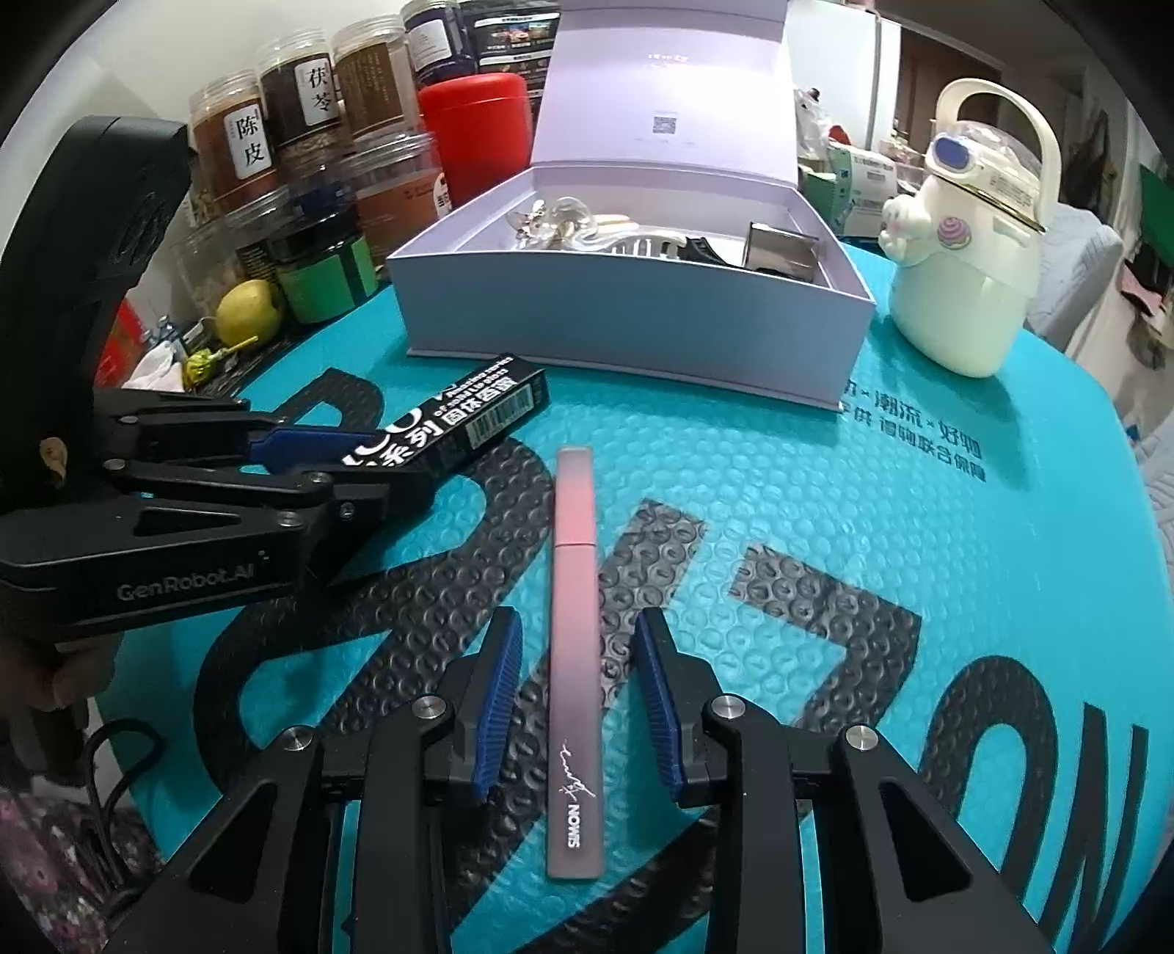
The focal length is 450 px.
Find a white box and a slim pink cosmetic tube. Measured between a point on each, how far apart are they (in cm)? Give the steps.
White box: pixel (632, 331), depth: about 18.3 cm
Slim pink cosmetic tube: pixel (574, 661), depth: about 11.4 cm
Offset in the image plane: about 11.7 cm
Depth offset = 18.3 - 11.4 = 6.9 cm
Distance = sqrt(offset in the image plane^2 + depth offset^2) = sqrt(11.7^2 + 6.9^2) = 13.6 cm
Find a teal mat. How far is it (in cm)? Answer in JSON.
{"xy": [918, 514], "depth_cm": 14.3}
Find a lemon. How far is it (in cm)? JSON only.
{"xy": [250, 309], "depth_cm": 23.4}
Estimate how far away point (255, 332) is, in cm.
24.6
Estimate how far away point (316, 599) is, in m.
0.135
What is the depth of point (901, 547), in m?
0.136
